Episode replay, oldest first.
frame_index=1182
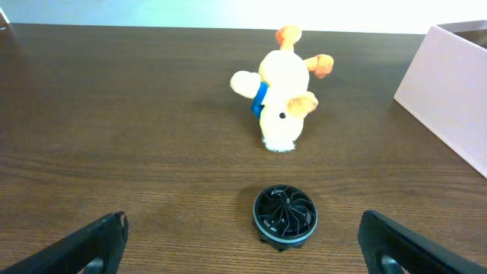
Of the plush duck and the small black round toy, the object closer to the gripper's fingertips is the small black round toy.
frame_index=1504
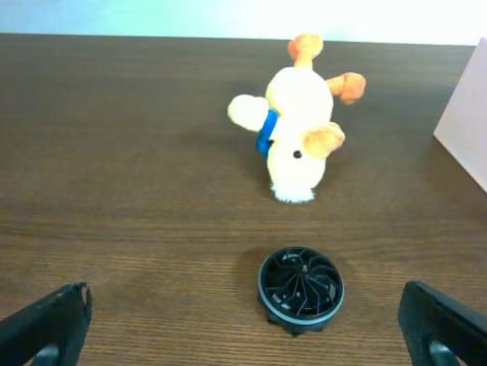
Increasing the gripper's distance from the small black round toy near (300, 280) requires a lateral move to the left.
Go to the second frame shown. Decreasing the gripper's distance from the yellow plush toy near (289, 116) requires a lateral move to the right.
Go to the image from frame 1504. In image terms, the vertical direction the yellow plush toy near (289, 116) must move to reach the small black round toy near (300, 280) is down.
